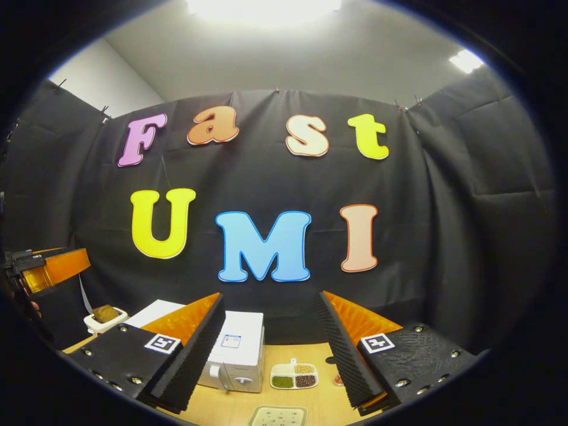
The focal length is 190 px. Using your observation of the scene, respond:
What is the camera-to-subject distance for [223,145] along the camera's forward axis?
2.284 ft

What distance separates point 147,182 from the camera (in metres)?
0.639

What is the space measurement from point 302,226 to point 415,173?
1.994 ft

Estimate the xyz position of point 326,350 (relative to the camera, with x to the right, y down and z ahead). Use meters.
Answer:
(0.187, 0.629, 0.557)

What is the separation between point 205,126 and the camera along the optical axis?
0.702 meters

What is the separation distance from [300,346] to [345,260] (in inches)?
17.95

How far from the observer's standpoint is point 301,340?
0.603 metres

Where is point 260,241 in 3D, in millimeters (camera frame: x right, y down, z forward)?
(-84, 113, 659)

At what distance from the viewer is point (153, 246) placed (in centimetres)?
60.8

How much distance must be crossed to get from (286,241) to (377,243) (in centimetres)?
36.4

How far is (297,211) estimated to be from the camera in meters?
0.683

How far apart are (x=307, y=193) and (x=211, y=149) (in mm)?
433

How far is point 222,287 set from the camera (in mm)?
624

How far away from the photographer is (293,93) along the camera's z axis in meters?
0.791

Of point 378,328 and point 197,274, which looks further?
point 197,274

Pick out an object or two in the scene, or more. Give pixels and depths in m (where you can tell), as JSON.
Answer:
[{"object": "oven", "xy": [238, 355], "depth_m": 0.312}, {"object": "divided dish", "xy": [294, 376]}]

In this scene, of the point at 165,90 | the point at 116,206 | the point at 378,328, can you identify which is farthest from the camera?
the point at 165,90

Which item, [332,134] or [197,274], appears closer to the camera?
[197,274]
